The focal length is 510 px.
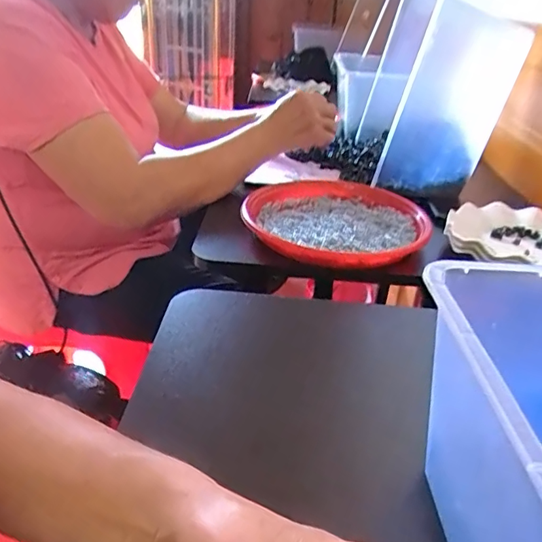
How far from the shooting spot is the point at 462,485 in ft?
0.913

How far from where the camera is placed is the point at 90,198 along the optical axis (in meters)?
0.688

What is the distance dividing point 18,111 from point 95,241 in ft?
0.706

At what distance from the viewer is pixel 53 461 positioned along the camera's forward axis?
0.918 ft

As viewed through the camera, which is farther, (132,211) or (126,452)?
(132,211)

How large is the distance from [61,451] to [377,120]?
3.633ft

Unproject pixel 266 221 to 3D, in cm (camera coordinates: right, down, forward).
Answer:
(-0.6, -6.5, 66.8)

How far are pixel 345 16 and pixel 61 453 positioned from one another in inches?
74.08

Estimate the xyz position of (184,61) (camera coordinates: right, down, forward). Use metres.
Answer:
(-0.382, -0.924, 2.241)

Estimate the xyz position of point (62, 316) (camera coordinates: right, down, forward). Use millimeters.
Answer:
(-360, 79, 880)

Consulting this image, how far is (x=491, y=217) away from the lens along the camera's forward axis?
728 mm

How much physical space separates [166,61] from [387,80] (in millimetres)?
1530

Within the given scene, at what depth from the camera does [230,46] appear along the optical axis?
2.131 meters

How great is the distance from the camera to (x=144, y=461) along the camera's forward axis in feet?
0.848

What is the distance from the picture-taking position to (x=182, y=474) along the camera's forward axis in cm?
24.5

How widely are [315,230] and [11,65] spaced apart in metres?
0.448

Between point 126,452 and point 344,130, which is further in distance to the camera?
point 344,130

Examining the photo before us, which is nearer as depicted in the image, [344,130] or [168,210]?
[168,210]

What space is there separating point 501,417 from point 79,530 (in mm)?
207

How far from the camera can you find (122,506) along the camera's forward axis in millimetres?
241

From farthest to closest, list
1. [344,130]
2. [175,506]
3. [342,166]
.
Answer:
[344,130], [342,166], [175,506]

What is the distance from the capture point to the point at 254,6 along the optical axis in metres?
1.984

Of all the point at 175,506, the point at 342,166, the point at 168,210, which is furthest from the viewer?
the point at 342,166
